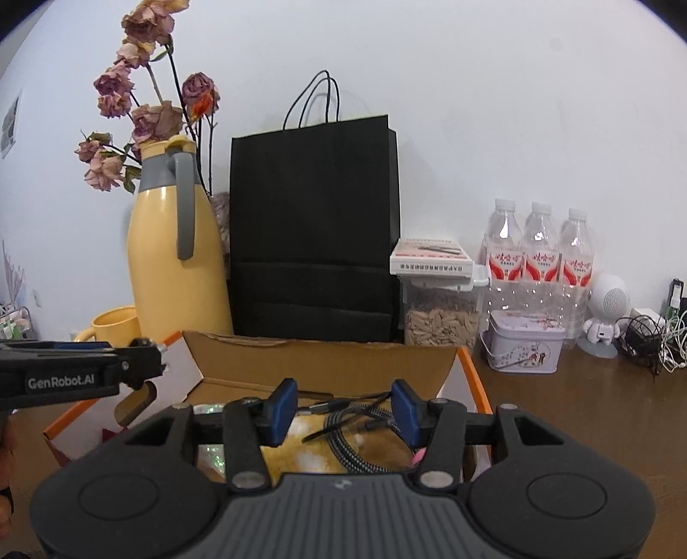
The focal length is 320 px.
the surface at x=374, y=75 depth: 427 mm
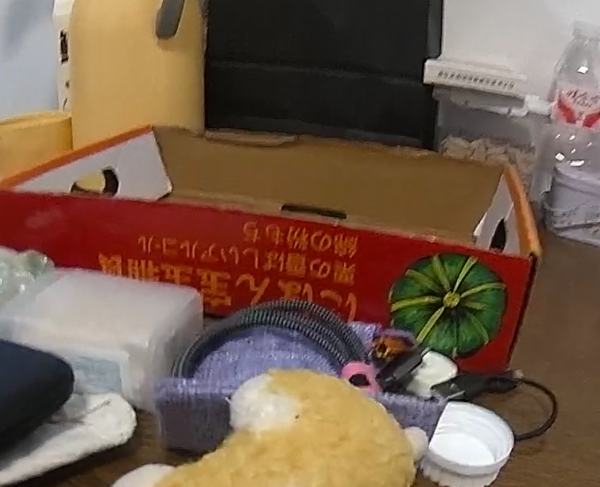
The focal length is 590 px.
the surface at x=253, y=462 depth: 124 mm
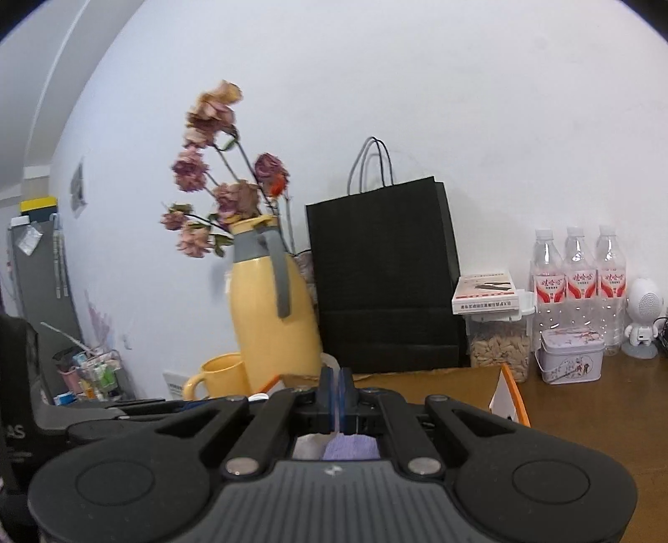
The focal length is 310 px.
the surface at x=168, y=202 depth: 923 mm
